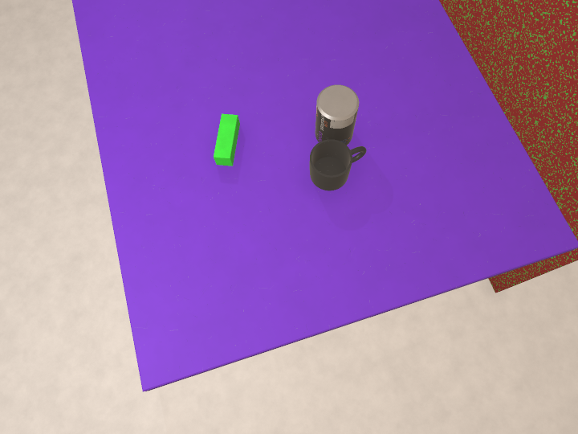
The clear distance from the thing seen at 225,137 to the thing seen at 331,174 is 14.9 cm.
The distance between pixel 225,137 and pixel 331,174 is 21.4 cm.
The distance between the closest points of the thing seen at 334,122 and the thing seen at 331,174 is 1.1 cm.
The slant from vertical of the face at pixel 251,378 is 90°.
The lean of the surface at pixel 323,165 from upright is 90°.
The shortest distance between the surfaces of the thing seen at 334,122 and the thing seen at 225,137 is 15.2 cm.
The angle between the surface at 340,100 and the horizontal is 0°.
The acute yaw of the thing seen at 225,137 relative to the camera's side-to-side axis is 84°.
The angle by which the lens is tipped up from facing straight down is 20°.
